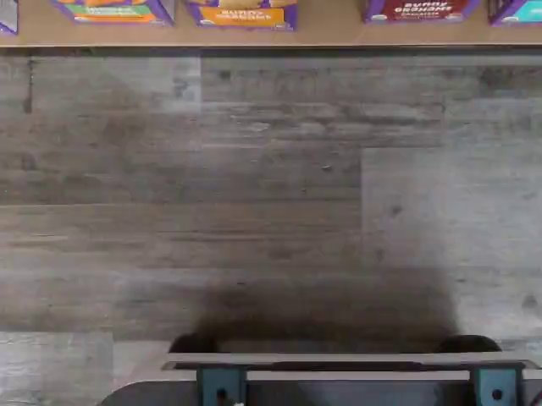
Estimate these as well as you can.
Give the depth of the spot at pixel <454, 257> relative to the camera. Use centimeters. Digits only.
78.8
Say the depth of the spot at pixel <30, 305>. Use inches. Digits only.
31.7
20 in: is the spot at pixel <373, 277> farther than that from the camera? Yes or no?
Yes.
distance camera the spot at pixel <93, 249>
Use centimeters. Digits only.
80.3
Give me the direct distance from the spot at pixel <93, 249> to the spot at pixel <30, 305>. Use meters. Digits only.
0.133
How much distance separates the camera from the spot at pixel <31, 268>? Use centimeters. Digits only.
80.6
